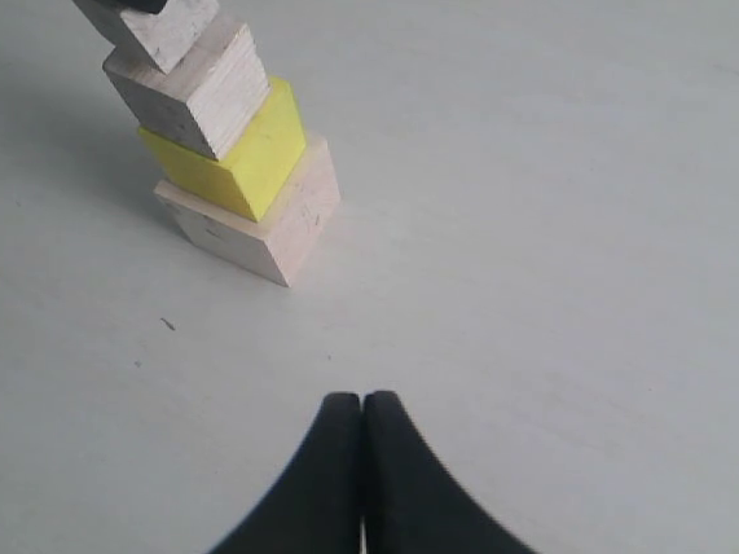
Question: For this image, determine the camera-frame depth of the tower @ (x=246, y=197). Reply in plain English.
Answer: The tower @ (x=246, y=197) has a depth from the camera of 13.6 inches.

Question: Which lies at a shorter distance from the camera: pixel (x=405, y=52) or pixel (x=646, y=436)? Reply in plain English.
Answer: Looking at pixel (x=405, y=52) and pixel (x=646, y=436), what sits nearer the lens is pixel (x=646, y=436).

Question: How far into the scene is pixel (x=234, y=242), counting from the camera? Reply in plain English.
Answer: The depth of pixel (x=234, y=242) is 15.8 inches.

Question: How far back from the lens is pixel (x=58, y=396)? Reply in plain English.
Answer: The estimated depth of pixel (x=58, y=396) from the camera is 16.8 inches.

